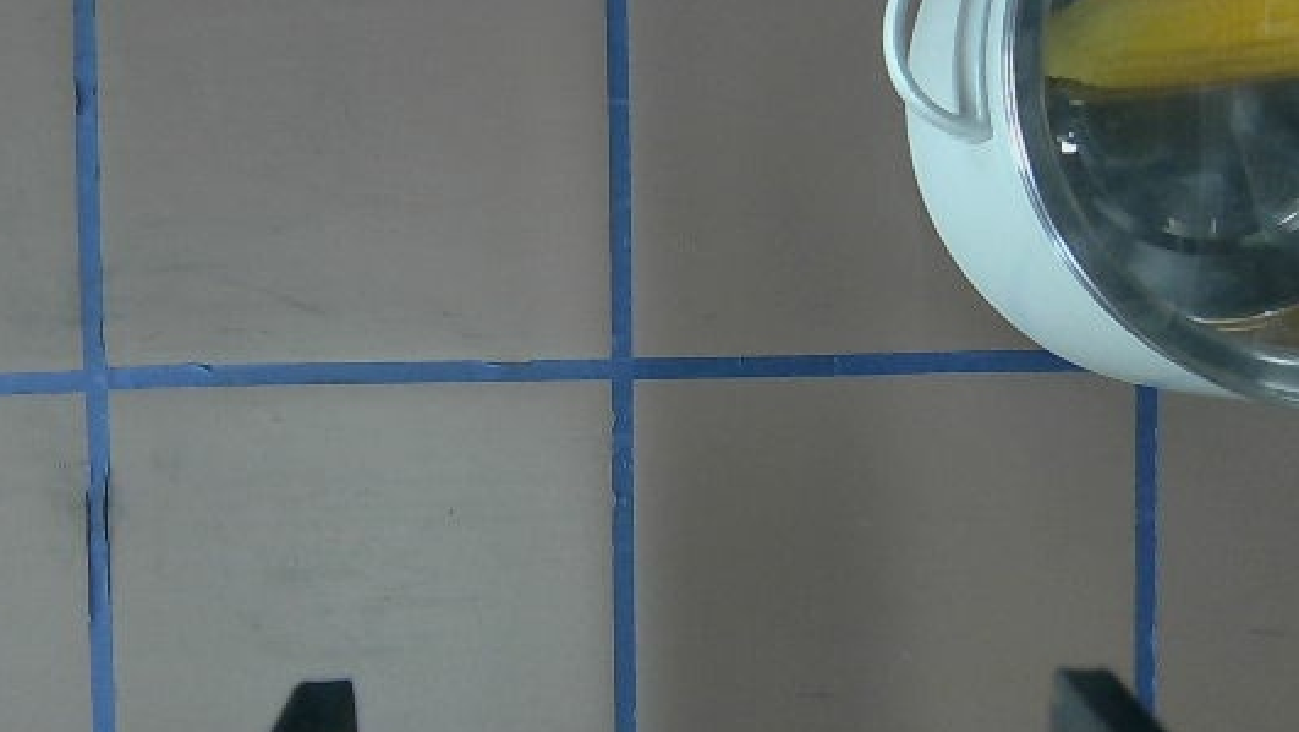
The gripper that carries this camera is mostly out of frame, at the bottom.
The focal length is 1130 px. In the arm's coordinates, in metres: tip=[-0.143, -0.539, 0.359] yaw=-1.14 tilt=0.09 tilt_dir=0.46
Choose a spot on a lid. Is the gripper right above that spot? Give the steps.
Lid: pixel (1195, 28)
Where the gripper would land: (636, 407)
Offset right in the image ≈ 0.210 m
Offset up in the image ≈ 0.152 m
Image right, in the arm's axes = (cos(yaw), sin(yaw)) = (cos(-1.14), sin(-1.14)) = (0.418, -0.909)
Image up, in the arm's axes = (-sin(yaw), cos(yaw)) = (0.909, 0.418)
Move = offset right × image right + offset up × image up = 0.210 × (0.418, -0.909) + 0.152 × (0.909, 0.418) = (0.226, -0.127) m
Goal = tip + move = (-0.143, -0.539) + (0.226, -0.127) = (0.083, -0.666) m
Distance to move = √(0.226² + (-0.127)²) = 0.259 m
Lined up (within 0.02 m)? 0.259 ≥ 0.02, so no
